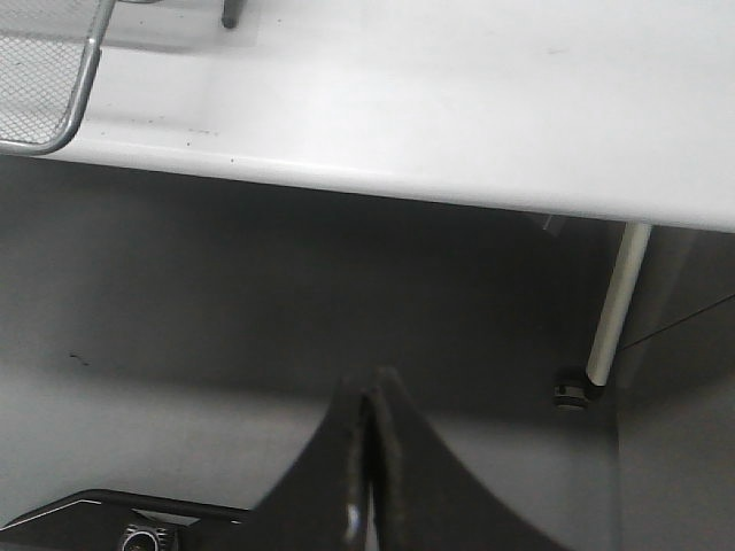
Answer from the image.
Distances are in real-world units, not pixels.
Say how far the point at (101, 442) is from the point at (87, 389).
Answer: 3.9 in
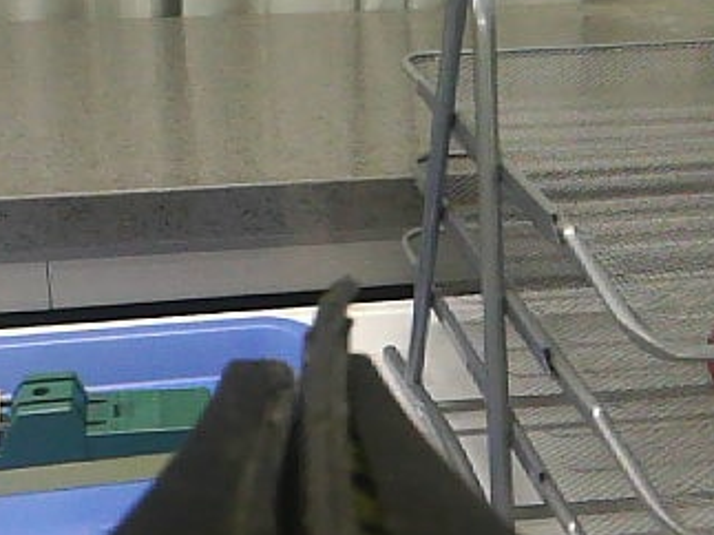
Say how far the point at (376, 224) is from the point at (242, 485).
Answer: 26.4 in
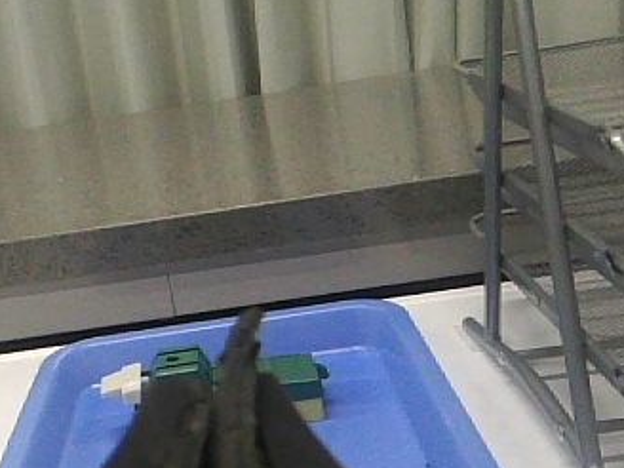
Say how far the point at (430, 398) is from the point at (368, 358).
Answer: 4.6 in
